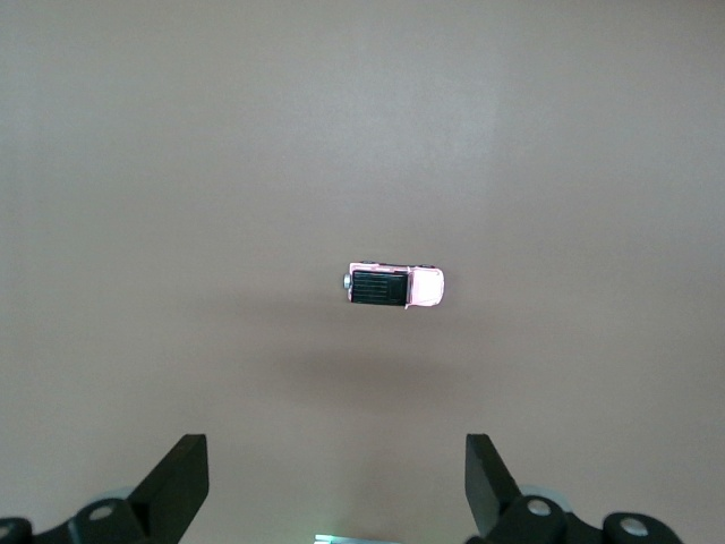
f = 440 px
Operator: What's the depth to point <122, 125>?
Robot: 0.568 m
Operator: What's the depth to point <406, 226>?
Robot: 0.584 m
Operator: What's the depth to point <535, 527>?
Robot: 0.097 m
Operator: What's the depth to point <532, 277>?
Robot: 0.590 m
Operator: What's the depth to point <54, 64>?
Robot: 0.556 m
Operator: What's the depth to point <329, 499>?
Robot: 0.667 m
Operator: camera to point <437, 474> distance pls
Robot: 0.652 m
